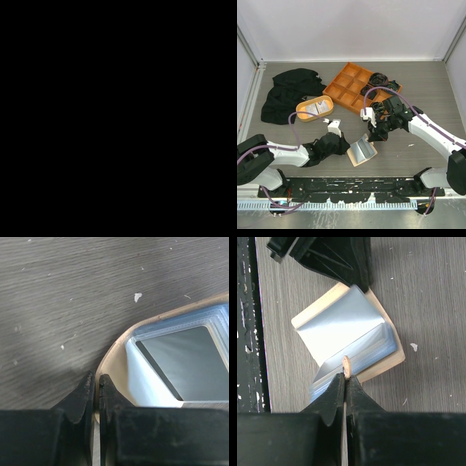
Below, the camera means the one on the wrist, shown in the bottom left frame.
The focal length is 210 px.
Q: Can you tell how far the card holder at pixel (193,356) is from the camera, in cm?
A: 15.3 centimeters or so.
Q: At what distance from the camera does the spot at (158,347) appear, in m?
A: Its depth is about 0.160 meters.
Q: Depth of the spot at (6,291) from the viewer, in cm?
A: The camera is 13.2 centimeters from the spot at (6,291).
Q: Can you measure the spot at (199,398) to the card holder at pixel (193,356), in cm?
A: They're about 5.3 centimeters apart.
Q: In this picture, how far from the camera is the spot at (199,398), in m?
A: I'd say 0.185 meters.
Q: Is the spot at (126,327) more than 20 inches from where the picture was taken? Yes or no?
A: No
